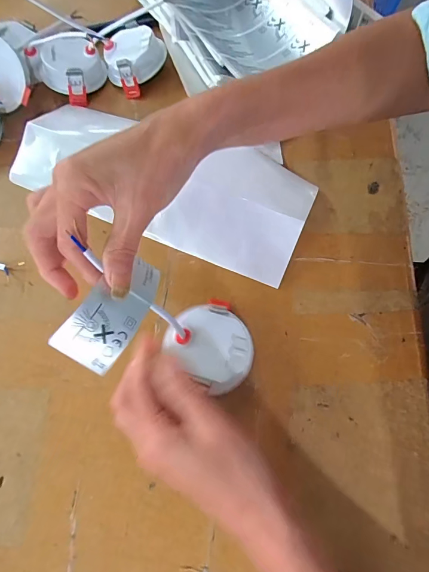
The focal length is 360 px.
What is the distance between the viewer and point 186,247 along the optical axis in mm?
332

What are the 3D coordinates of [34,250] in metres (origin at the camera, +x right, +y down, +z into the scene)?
(-0.116, -0.023, 0.232)

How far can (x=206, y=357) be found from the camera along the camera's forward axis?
273mm

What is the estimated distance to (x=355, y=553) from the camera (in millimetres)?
252

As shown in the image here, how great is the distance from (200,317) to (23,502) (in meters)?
0.194

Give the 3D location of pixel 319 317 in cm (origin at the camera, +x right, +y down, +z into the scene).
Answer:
(9.2, 2.8, 31.1)

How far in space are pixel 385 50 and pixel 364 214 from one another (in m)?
0.131

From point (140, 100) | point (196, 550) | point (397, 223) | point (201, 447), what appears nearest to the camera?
point (201, 447)

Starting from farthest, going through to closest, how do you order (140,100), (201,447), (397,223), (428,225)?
(428,225) > (140,100) > (397,223) > (201,447)

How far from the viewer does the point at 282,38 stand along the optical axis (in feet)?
1.201

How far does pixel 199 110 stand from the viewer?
0.708ft

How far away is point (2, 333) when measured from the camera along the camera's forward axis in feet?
1.049

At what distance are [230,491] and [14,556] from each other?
0.182 meters

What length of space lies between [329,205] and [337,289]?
8.7 centimetres

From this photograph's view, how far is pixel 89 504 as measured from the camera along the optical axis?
269mm

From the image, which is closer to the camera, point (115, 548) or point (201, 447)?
point (201, 447)

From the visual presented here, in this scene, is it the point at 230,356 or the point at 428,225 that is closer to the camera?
the point at 230,356

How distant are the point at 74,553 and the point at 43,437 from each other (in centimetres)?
8.6

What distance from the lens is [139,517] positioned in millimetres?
266

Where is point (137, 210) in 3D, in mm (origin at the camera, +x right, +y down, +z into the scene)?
(-46, -45, 213)

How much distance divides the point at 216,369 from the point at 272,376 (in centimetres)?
5.4

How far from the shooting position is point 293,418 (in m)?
0.282

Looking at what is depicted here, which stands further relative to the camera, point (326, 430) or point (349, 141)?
point (349, 141)
